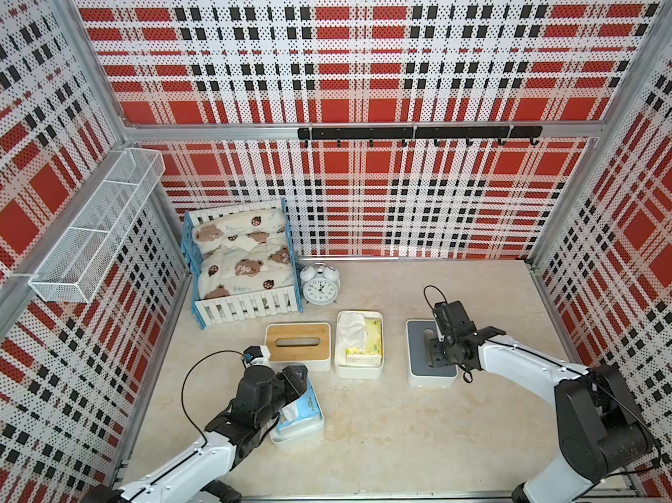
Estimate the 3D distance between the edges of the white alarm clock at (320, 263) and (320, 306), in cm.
13.7
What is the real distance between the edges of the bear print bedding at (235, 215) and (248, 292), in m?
0.240
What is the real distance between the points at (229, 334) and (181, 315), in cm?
16.7
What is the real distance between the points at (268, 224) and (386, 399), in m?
0.607
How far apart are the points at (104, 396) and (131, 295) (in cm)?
26.4
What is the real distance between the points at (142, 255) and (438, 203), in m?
0.876
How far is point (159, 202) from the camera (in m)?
1.061
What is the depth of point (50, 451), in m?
0.704
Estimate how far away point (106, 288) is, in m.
0.870
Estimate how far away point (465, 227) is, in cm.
119.8
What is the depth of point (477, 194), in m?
1.102
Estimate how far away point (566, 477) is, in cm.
54.4
